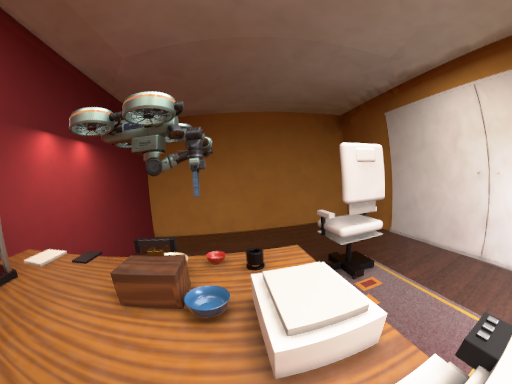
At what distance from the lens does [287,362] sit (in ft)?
0.80

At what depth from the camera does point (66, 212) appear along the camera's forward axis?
4.618 ft

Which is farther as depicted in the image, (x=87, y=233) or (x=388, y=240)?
(x=388, y=240)

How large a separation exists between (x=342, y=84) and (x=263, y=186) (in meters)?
2.67

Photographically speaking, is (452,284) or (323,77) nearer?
(452,284)

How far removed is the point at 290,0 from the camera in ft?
3.61

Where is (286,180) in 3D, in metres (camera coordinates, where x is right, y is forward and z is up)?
(0.694, 4.460, 0.262)

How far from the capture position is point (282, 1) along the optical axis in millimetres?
1119

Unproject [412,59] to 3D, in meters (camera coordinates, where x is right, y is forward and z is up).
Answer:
(2.120, 1.640, 1.795)

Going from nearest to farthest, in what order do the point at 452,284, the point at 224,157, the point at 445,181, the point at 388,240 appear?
the point at 452,284 → the point at 445,181 → the point at 388,240 → the point at 224,157

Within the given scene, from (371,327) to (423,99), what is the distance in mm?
3364

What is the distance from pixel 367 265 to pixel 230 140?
11.663 feet

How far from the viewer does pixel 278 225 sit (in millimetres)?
4492

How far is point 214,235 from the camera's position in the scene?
413.6 centimetres

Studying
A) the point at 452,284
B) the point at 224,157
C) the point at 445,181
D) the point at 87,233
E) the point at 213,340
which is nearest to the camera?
the point at 213,340

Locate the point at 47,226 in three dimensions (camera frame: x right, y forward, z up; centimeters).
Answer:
(-196.3, 109.1, -32.5)

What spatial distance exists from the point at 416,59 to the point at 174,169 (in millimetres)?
4852

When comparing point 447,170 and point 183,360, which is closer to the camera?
point 183,360

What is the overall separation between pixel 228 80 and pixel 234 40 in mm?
975

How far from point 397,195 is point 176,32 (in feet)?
13.18

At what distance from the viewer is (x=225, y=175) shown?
4.25 meters

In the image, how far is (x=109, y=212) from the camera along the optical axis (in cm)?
233.1

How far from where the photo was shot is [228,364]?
0.942ft
